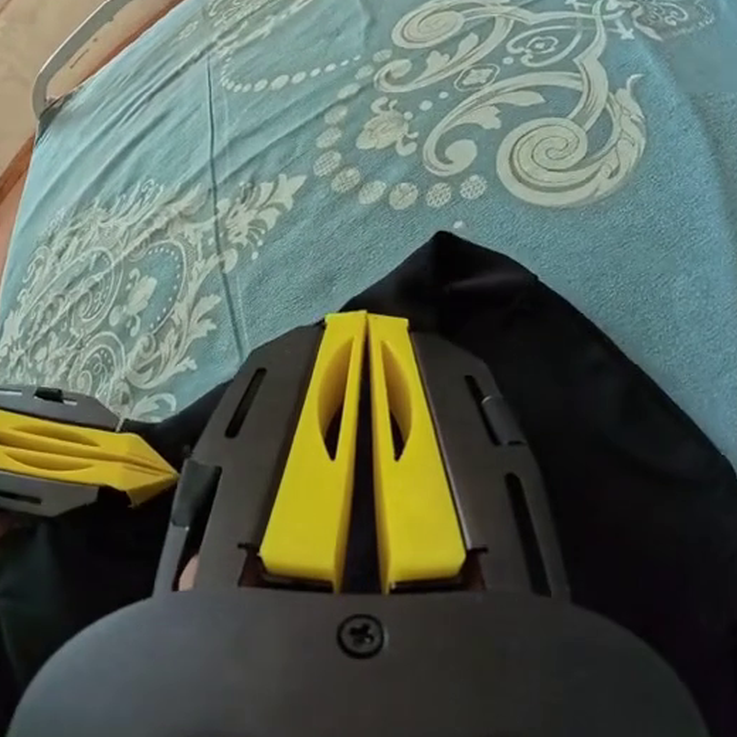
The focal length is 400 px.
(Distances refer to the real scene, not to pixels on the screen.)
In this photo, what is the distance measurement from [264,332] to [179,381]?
8.9 centimetres

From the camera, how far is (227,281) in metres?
0.30

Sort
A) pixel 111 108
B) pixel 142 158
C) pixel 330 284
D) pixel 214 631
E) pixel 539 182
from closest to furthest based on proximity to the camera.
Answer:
1. pixel 214 631
2. pixel 539 182
3. pixel 330 284
4. pixel 142 158
5. pixel 111 108

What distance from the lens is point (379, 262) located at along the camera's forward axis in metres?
0.25

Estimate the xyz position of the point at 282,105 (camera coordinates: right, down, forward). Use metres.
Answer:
(-0.084, -0.253, 0.327)

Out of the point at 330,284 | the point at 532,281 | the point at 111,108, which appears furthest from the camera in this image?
the point at 111,108

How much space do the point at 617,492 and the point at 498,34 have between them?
0.35 metres

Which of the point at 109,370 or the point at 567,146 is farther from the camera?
the point at 109,370

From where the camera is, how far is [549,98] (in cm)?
22.4

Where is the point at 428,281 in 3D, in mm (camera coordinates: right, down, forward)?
(32, -46, 205)

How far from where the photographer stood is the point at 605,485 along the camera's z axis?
6.46 inches

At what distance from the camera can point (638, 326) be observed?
7.08 inches

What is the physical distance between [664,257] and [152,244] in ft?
1.39

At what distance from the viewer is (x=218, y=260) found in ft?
1.01

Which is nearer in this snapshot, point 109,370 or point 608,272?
point 608,272

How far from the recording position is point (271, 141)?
319 millimetres

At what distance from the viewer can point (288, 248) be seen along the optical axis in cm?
28.3

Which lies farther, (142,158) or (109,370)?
(142,158)

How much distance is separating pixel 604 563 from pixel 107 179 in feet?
2.10

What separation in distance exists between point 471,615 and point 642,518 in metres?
0.15

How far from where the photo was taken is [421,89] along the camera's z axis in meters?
0.27

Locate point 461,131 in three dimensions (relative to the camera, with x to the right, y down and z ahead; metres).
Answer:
(0.067, -0.168, 0.248)

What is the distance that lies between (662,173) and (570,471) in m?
0.18
